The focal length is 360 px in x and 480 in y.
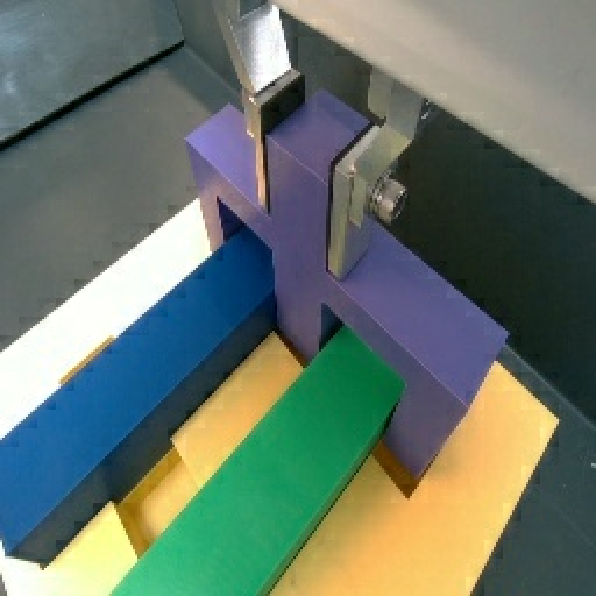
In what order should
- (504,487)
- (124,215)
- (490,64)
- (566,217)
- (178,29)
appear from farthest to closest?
(178,29) > (124,215) > (566,217) > (504,487) > (490,64)

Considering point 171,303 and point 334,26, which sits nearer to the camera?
point 334,26

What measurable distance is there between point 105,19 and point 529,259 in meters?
0.453

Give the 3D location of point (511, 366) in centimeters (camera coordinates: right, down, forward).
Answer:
(15.7, 3.7, 25.7)

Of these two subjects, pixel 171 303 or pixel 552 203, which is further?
pixel 552 203

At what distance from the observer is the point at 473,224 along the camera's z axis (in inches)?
10.15

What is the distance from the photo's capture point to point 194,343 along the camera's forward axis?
6.95 inches

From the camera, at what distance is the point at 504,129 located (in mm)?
66

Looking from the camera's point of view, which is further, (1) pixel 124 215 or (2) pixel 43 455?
(1) pixel 124 215

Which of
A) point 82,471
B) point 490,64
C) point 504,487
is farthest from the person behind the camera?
point 504,487

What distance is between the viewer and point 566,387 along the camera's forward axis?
0.799 feet

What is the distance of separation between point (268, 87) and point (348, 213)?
0.149 ft

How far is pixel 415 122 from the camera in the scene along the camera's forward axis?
0.100 meters

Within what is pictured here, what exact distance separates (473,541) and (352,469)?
0.200 feet

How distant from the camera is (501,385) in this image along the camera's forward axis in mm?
194

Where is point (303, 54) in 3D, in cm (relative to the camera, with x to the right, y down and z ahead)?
(1.1, -15.9, 31.5)

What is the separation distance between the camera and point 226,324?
0.182m

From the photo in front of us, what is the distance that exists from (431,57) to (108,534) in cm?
18.7

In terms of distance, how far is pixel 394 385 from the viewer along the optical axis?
0.547 feet

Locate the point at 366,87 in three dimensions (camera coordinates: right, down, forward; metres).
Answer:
(0.058, -0.122, 0.280)

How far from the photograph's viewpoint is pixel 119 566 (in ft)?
0.522

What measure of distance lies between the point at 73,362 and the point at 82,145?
236mm

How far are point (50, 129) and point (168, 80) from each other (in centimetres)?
13.0
